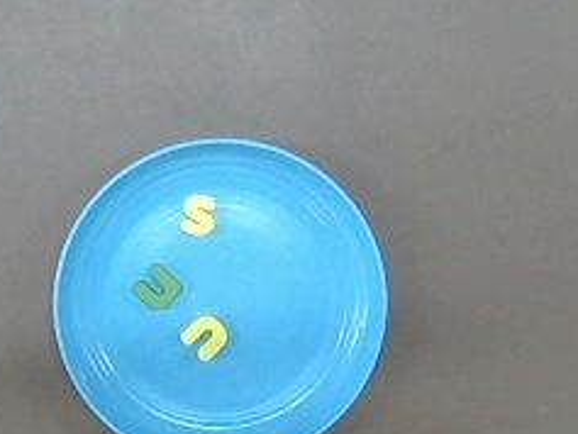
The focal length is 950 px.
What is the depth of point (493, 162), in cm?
57.6
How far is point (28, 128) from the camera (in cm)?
57.3
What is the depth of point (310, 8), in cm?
56.7
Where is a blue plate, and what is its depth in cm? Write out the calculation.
Pixel: (220, 276)
Edges: (54, 303), (386, 303)
Apparent size = 386 − 54 = 332 px
Physical size ≈ 19.6 cm
Depth = focal length × physical size ÷ apparent size = 950 × 19.6 ÷ 332 = 56.1 cm
